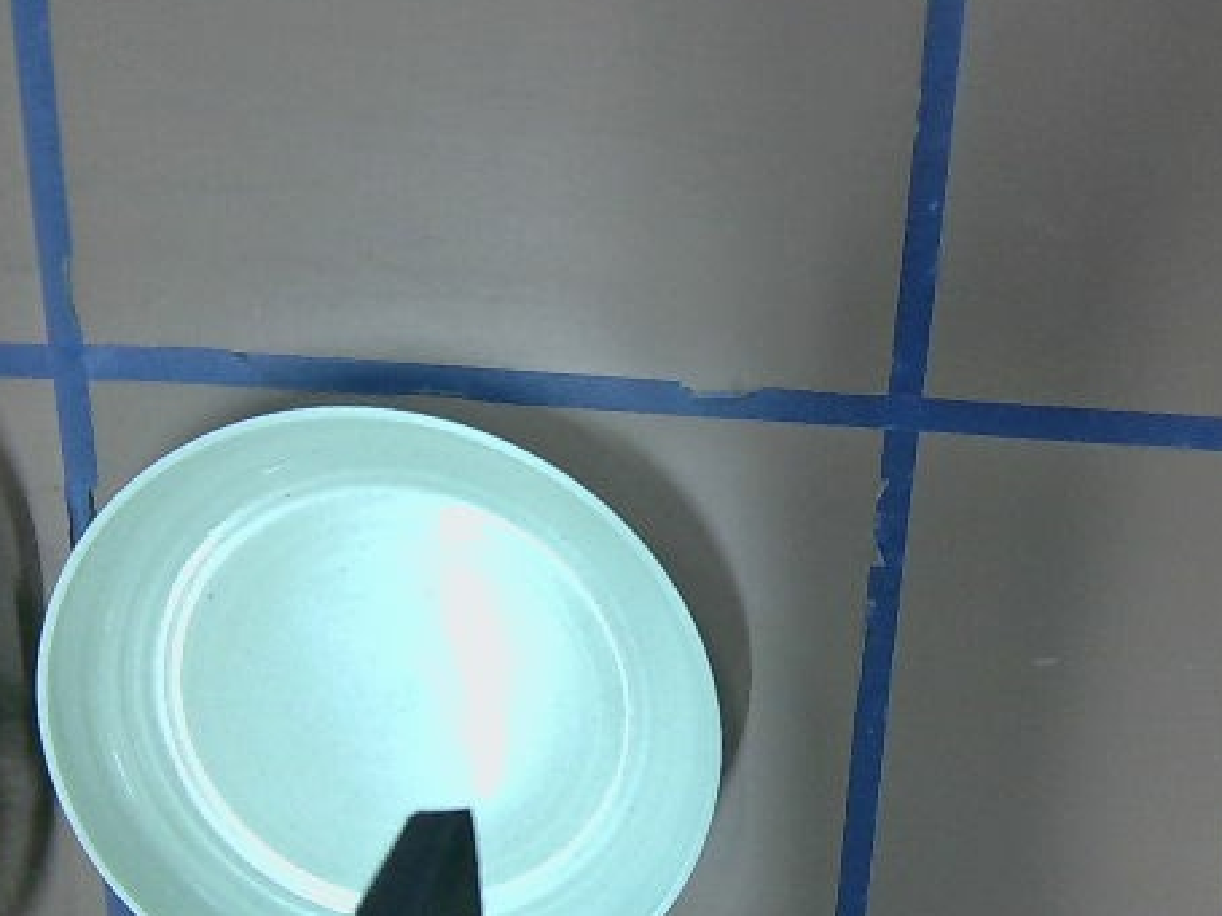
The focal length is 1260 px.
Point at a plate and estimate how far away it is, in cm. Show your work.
Location: (345, 619)
Endpoints: (44, 646), (718, 764)
Apparent span = √((718 − 44)² + (764 − 646)²) = 684 px
Real span ≈ 19.5 cm
Depth = focal length × real span / apparent span = 1260 × 19.5 / 684 = 35.9 cm
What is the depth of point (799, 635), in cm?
37.6
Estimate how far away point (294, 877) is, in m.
0.396
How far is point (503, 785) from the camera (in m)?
0.386
